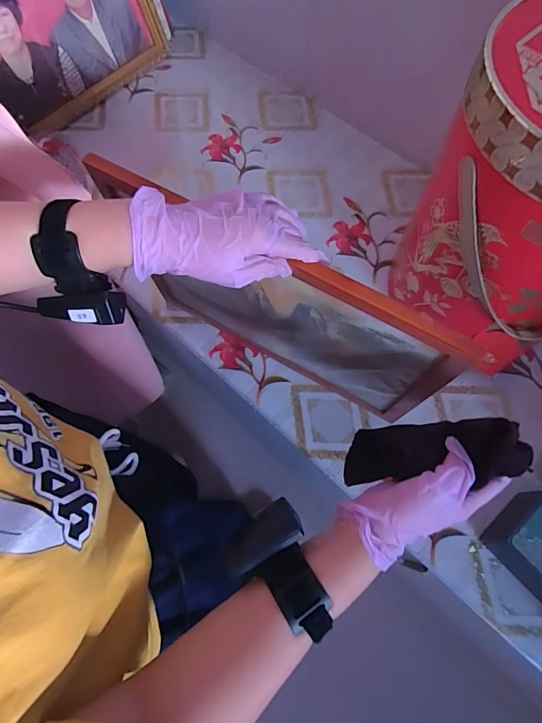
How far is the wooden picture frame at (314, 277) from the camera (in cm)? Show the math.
Opposite edges: (84, 163), (467, 370)
Real size: about 53.3 cm
Size in the image = sqrt((467 - 84)^2 + (370 - 163)^2) = 435 px
Focal length: about 410 px
Depth = focal length * real size / size in the image = 410 * 53.3 / 435 = 50.2 cm
